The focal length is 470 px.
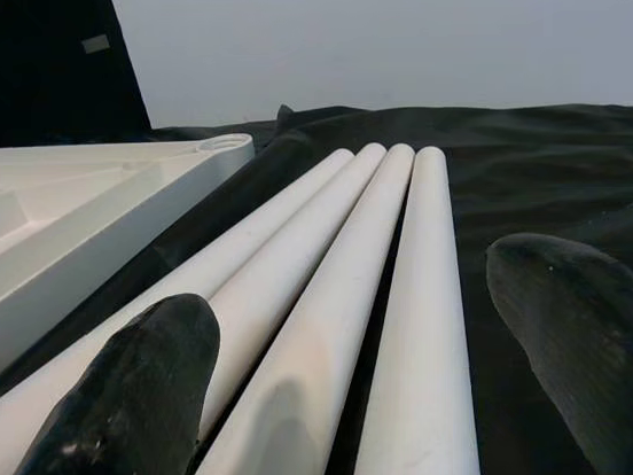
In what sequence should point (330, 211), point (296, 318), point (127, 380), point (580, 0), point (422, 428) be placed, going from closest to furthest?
point (127, 380) → point (422, 428) → point (296, 318) → point (330, 211) → point (580, 0)

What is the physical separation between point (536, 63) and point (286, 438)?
0.51 metres

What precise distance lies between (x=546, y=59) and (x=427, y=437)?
1.614 ft

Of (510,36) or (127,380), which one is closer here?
(127,380)

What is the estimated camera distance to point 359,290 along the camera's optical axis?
20.8cm

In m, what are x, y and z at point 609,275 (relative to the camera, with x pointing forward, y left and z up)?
(0.073, -0.046, -0.006)

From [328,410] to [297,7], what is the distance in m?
0.53

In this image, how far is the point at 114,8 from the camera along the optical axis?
0.65m

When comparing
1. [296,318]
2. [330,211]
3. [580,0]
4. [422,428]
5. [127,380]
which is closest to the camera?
[127,380]

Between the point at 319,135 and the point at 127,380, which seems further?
the point at 319,135

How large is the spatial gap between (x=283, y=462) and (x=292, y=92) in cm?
53.0

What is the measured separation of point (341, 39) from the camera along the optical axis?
0.56 metres

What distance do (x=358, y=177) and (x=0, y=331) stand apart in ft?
0.81

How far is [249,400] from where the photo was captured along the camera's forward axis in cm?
14.7

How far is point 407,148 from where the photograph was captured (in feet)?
1.37

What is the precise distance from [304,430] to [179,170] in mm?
283

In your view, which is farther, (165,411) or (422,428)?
(422,428)

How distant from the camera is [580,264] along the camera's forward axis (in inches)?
3.01

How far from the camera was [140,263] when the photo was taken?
29.1 cm

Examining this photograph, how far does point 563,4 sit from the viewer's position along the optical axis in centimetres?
48.1

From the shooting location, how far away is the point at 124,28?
2.142ft

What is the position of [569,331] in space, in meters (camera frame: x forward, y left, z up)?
(0.073, -0.040, -0.015)

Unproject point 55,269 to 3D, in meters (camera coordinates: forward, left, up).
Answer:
(0.248, 0.142, -0.017)
